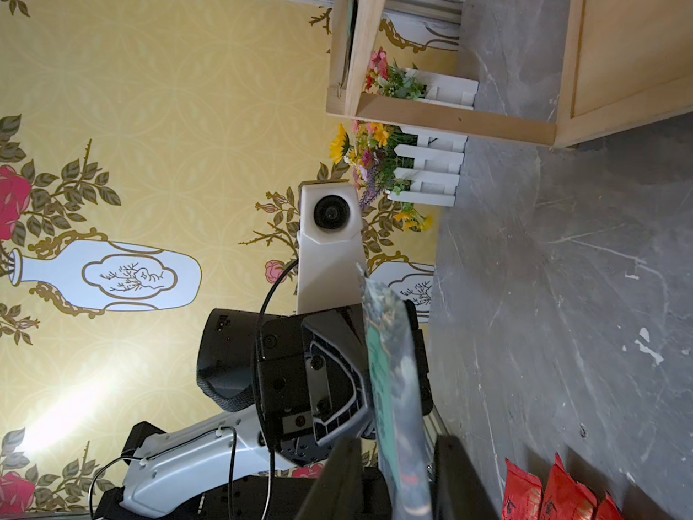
**For this image, is the camera closer to the spot at pixel (612, 73) or not, when compared with the spot at pixel (25, 100)? Return a boolean.**
true

**How far away does the spot at pixel (87, 163) sit from the point where this was shot in inches? Roughly is fine. Digits only.**
29

**Which one is farther, camera-wise: the spot at pixel (535, 47) or the spot at pixel (218, 488)?**
spot at pixel (218, 488)

**Between the spot at pixel (612, 73) and the spot at pixel (318, 453), what's the distance in inches? Roughly is fine. Digits only.**
13

